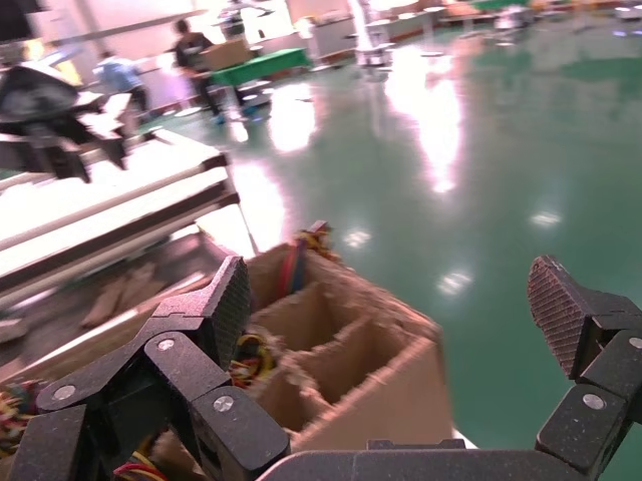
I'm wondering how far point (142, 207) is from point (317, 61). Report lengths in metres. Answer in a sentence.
A straight line from point (317, 61) to point (142, 207) would be 5.86 m long.
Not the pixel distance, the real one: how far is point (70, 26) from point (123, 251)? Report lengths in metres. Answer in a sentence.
A straight line from point (70, 26) to point (123, 251) would be 5.62 m long.
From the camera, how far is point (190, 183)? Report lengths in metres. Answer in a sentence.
From the lens, point (190, 183) is about 1.23 m away.
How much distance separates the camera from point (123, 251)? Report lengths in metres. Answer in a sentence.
From the lens, point (123, 251) is about 1.12 m away.
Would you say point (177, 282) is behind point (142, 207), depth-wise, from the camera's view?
Yep.
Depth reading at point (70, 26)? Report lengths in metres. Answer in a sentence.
From where the picture was taken, point (70, 26) is about 5.46 m away.
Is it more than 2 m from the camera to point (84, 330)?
Nope.
